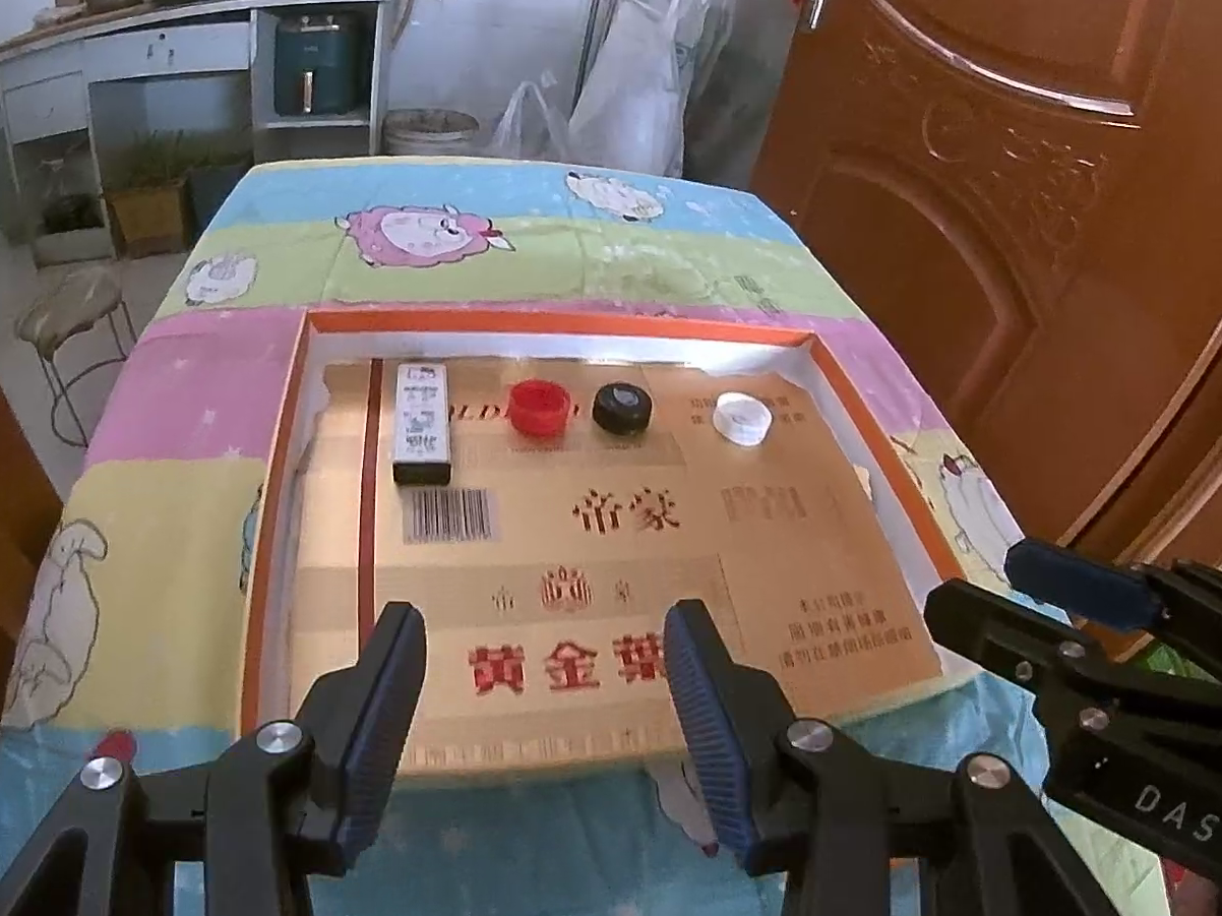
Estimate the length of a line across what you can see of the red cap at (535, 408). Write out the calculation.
Real size ≈ 3.0 cm
Edge pixels: (508, 403), (570, 416)
Apparent size = √((570 - 508)² + (416 - 403)²) = 63 px
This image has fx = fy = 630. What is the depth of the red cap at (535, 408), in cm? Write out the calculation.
Depth = focal length × real size / apparent size = 630 × 3.0 / 63 = 30.0 cm
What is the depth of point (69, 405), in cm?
106.8
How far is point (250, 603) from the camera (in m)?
0.188
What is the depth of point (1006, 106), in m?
0.481
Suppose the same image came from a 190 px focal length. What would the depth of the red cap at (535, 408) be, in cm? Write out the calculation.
Depth = focal length × real size / apparent size = 190 × 3.0 / 63 = 9.0 cm
